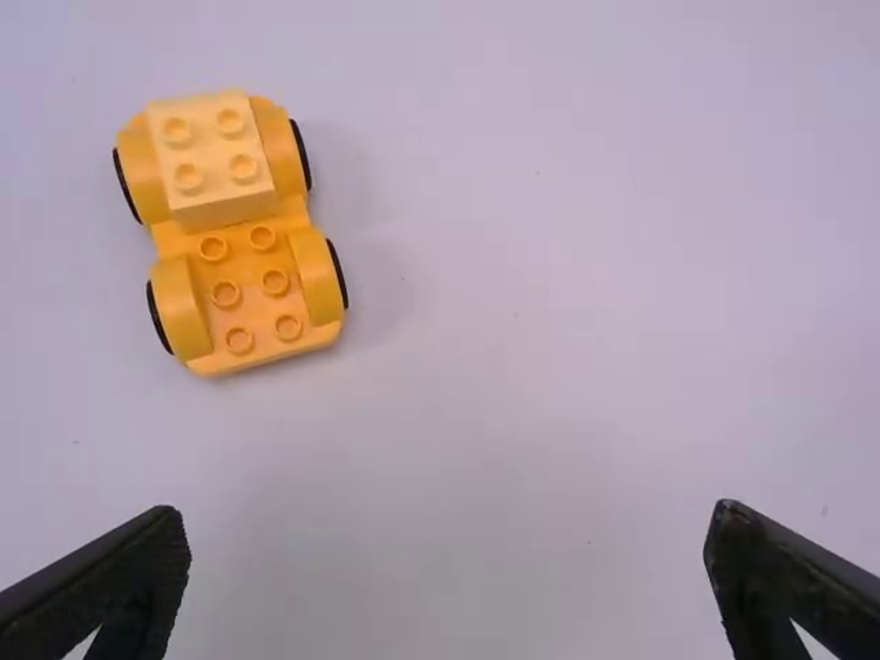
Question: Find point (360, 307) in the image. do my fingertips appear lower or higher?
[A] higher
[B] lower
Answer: B

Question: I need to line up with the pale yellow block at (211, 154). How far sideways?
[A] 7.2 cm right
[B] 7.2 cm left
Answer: B

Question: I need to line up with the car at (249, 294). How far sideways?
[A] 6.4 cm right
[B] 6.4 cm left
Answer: B

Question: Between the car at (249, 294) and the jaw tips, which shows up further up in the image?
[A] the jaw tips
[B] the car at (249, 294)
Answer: B

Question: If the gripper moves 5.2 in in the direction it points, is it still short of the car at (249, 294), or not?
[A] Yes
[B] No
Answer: B

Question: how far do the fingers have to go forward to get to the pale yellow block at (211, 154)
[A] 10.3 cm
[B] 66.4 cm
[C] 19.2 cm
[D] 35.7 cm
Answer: A

